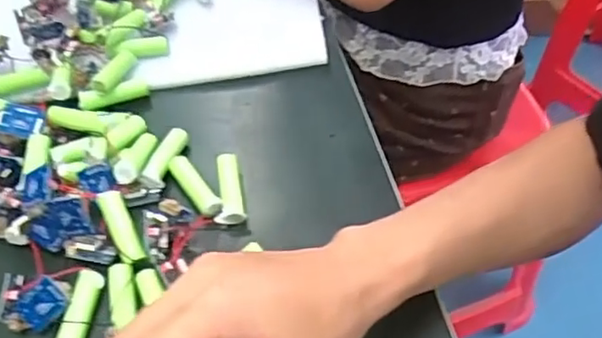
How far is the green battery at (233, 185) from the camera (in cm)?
41.6
